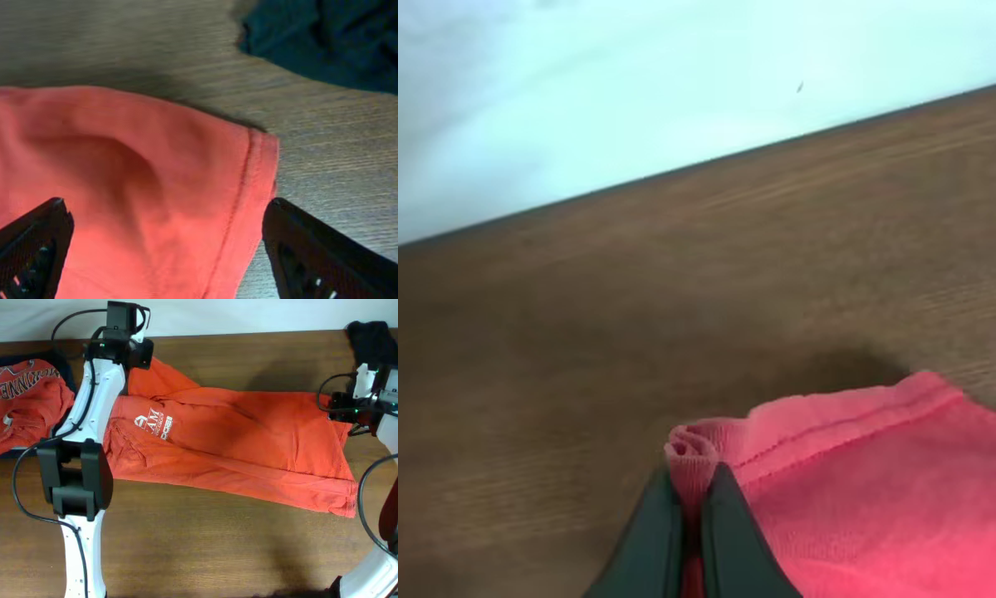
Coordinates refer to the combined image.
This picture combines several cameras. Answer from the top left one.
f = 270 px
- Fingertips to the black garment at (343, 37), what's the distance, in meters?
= 0.14
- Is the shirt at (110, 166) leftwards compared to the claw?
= Yes
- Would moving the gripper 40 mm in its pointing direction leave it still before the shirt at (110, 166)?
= Yes
